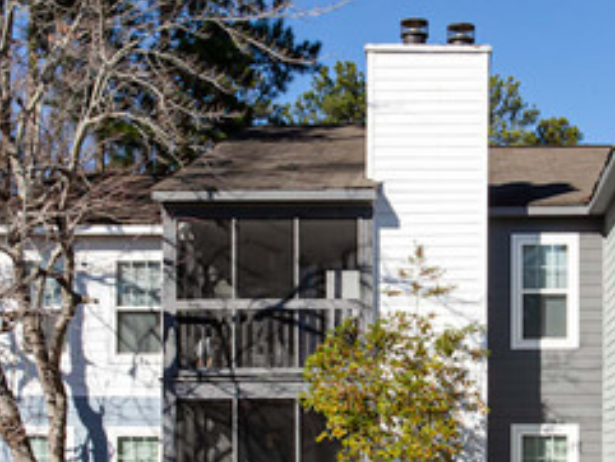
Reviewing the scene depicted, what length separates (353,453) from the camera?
14894 millimetres

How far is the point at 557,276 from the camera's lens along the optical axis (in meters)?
17.2

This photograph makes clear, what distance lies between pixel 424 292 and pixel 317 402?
92.0 inches

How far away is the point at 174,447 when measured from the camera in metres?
16.2

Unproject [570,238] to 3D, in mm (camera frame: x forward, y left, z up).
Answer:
(17251, -3968, -111)

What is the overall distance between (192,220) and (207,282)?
5.15 ft

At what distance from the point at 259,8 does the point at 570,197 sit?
10.2 metres

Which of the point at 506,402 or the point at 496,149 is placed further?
the point at 496,149

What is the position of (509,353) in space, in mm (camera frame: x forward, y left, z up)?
(17067, -2995, -1830)

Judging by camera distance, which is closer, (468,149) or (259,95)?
(468,149)

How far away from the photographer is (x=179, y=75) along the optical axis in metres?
25.1

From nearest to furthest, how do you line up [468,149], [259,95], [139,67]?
[468,149], [139,67], [259,95]

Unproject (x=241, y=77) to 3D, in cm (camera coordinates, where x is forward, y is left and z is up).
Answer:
(2535, 136, 325)

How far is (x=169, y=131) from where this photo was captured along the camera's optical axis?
18155 mm

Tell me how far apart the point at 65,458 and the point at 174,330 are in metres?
2.86

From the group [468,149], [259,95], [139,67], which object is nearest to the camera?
[468,149]

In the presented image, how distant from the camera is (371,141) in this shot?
54.4 feet

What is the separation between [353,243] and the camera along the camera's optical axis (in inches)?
677

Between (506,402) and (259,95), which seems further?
(259,95)

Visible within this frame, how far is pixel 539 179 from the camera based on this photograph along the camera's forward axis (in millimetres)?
18551

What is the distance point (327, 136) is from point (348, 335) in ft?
18.2

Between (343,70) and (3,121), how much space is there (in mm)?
23567

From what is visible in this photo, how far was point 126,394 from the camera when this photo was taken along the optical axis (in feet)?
61.5
